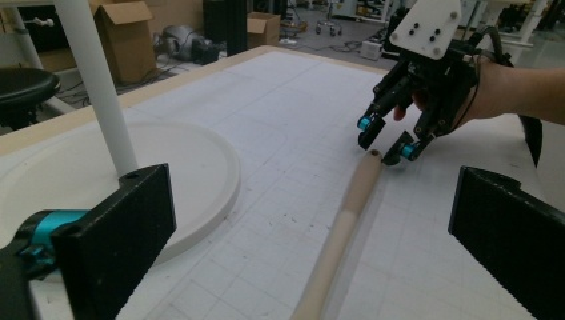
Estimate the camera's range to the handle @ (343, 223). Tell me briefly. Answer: About 9.8 inches.
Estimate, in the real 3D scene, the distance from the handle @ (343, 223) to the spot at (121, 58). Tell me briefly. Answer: ~86.7 inches
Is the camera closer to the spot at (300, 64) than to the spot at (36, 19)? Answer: Yes.
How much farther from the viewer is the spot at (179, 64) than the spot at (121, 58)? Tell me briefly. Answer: By about 17.2 inches.
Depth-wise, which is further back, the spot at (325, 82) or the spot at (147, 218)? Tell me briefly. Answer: It's the spot at (325, 82).
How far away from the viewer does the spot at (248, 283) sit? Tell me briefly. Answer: Around 7.7 inches.
